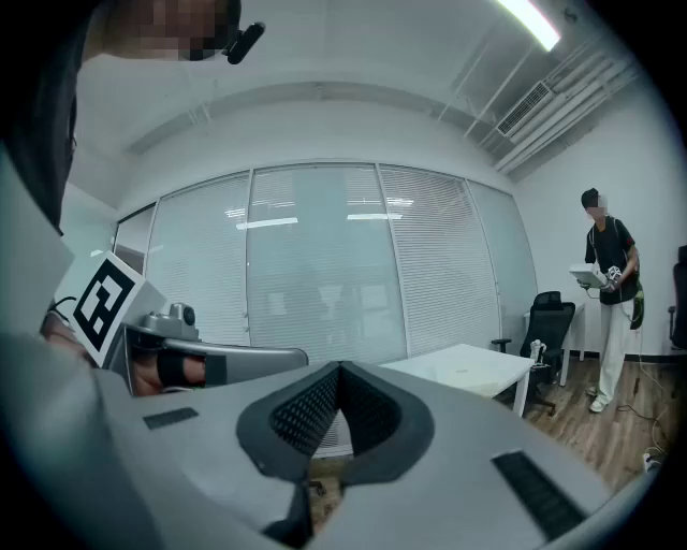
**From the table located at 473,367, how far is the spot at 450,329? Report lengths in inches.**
Roughly 19.2 inches.

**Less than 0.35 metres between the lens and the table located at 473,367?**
no

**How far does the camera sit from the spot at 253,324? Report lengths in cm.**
It's roughly 93.5 centimetres from the lens.

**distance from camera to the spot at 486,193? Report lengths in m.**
The camera is 1.418 metres from the spot at 486,193.

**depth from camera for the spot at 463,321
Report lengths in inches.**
Estimated at 44.8 inches.

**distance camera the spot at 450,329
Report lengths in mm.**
I'd say 1112 millimetres.

